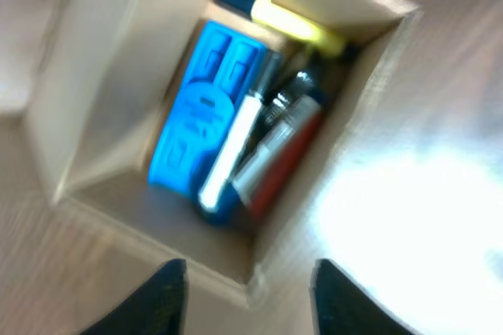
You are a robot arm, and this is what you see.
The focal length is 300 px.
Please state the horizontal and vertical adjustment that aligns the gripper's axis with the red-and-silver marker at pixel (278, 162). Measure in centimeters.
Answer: Right: 2.6 cm, then down: 3.2 cm
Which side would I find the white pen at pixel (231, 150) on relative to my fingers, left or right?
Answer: Left
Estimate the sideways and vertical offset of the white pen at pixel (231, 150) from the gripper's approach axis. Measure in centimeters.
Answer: Left: 1.2 cm, then down: 2.2 cm
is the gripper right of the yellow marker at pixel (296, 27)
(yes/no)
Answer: No
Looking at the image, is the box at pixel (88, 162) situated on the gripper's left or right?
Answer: Left
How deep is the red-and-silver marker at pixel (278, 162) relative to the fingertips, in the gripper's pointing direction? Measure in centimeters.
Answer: 15.3 cm
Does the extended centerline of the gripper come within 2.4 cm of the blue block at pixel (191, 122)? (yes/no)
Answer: No
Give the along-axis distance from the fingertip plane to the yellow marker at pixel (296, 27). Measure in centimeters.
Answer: 18.5 cm
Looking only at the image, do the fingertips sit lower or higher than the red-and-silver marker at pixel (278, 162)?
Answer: Lower
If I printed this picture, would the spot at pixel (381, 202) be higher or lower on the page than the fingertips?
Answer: Higher
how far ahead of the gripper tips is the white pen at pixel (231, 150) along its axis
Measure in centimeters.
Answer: 15.4 cm
